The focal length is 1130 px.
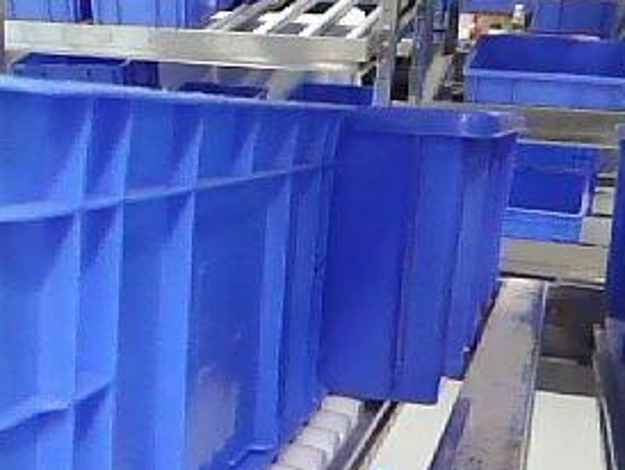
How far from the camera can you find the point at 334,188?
642 millimetres

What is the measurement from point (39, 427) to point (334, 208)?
1.238ft

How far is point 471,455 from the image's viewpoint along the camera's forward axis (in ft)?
1.646

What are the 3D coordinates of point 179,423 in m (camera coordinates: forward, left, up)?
(0.377, 0.045, -0.063)

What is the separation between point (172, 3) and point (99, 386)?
8.292 ft

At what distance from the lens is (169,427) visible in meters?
0.376

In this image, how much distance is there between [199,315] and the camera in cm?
41.4

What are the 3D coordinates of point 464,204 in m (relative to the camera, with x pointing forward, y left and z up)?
(0.650, -0.083, 0.017)

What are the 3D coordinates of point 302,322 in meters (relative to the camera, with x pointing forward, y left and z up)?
(0.568, 0.006, -0.043)

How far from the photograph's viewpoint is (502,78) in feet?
8.896

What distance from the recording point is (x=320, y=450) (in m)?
0.575

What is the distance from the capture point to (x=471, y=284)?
701 mm

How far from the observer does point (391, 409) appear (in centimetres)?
73.9

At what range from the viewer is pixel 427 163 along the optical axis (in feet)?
2.089

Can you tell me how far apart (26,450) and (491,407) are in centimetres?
35.1

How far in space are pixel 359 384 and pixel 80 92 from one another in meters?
0.424
